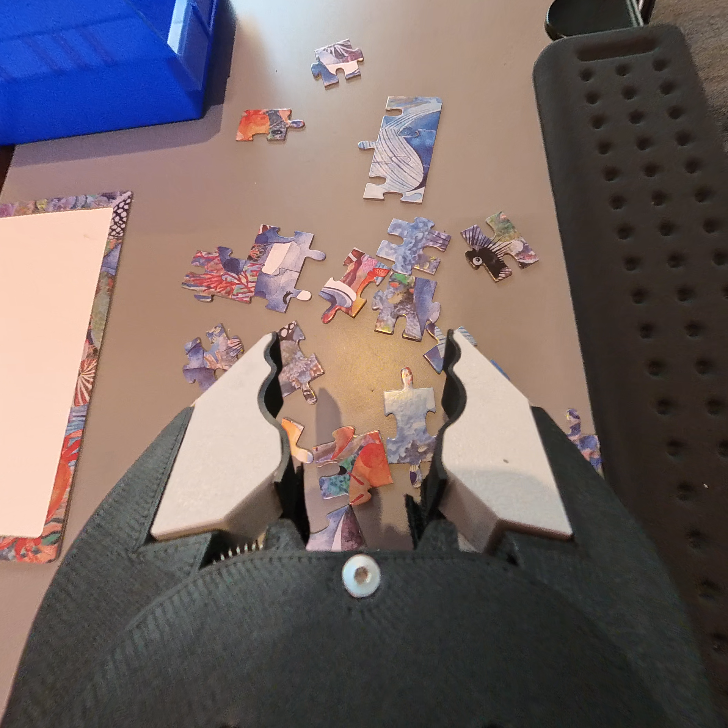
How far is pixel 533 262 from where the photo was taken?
214 mm

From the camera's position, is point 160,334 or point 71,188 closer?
point 160,334

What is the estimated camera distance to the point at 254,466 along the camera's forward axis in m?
0.072

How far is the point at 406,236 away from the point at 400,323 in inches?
2.73

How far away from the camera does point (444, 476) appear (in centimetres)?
7.0

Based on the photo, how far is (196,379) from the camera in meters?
0.228

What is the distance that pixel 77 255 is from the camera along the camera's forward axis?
0.269 m

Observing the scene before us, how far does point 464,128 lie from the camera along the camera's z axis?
24.6cm

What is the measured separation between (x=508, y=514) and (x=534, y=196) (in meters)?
0.244

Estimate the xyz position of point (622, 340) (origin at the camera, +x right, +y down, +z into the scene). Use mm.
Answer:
(150, -14, 178)

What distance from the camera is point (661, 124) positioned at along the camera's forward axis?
0.202 m

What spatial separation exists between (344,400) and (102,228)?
27.1cm

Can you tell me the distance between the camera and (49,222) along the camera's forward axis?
282 mm

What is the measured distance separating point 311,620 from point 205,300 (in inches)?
9.68

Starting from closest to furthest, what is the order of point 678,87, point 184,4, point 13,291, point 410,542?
point 410,542
point 678,87
point 184,4
point 13,291

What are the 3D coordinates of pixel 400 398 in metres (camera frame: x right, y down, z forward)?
(0.024, 0.023, 0.204)

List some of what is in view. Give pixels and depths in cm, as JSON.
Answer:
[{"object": "brown table", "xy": [196, 173], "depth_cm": 27.3}, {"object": "joined blue whale strip", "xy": [405, 149], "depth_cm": 24.9}, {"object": "blue bin", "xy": [98, 59], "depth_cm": 23.5}]

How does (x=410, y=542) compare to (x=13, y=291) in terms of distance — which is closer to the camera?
(x=410, y=542)
